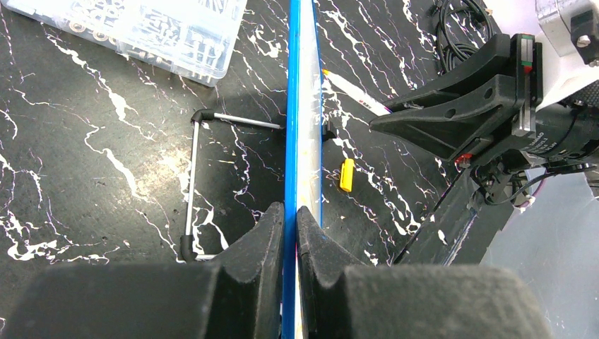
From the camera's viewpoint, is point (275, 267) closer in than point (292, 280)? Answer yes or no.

yes

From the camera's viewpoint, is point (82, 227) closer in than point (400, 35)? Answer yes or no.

yes

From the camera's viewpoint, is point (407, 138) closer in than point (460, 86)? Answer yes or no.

no

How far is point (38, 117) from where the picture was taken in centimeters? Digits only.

26.5

